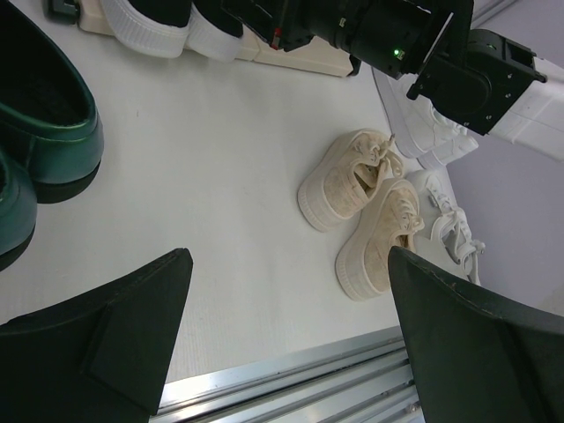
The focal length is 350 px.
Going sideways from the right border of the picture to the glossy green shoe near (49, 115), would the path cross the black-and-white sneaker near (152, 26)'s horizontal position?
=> yes
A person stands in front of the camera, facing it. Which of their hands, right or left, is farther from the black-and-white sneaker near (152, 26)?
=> left
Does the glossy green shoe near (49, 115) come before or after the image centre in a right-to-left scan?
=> after
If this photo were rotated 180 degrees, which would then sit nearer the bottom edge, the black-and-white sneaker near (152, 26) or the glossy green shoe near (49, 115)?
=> the black-and-white sneaker
